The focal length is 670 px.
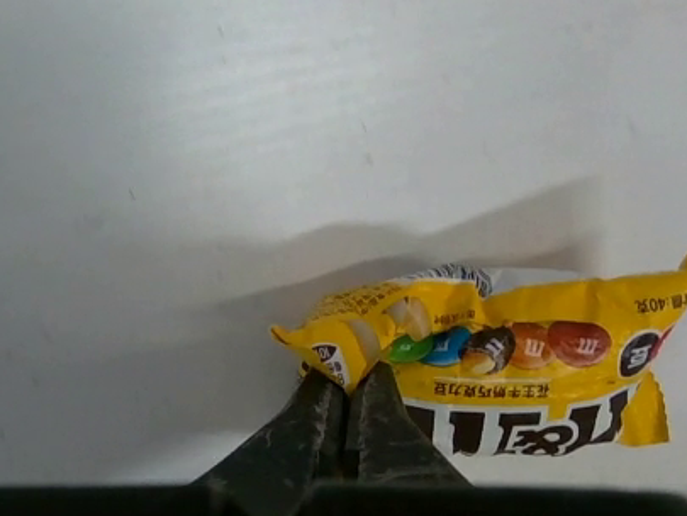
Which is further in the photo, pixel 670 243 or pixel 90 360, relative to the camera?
pixel 670 243

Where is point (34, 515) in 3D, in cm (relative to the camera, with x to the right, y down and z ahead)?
(-1.6, 1.3, 3.3)

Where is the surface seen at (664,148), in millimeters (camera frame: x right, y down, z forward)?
(93, -32, 190)

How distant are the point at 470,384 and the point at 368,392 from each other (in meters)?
0.037

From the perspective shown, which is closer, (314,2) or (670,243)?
(314,2)

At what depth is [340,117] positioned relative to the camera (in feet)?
0.511

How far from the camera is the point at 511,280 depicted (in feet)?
0.510

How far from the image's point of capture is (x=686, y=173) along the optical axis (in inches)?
7.65

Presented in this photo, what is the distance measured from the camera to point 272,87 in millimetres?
149

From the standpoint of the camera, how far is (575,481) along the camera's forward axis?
205mm

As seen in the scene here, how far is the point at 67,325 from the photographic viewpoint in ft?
0.473

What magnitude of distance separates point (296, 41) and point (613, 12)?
8.7 centimetres

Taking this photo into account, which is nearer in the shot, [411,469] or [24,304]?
[411,469]

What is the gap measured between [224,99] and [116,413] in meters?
0.074

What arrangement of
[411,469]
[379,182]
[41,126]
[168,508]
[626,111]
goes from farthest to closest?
[626,111] > [379,182] > [41,126] > [411,469] > [168,508]

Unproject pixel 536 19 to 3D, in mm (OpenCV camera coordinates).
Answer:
(49, -59, 168)

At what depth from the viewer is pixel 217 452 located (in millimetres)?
161

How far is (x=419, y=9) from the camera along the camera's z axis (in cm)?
15.7

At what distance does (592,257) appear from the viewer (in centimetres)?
18.9

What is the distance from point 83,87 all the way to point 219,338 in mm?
60

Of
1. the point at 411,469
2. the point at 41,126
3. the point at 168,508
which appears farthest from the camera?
the point at 41,126

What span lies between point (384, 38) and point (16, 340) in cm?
10.4

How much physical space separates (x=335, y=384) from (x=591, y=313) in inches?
2.49
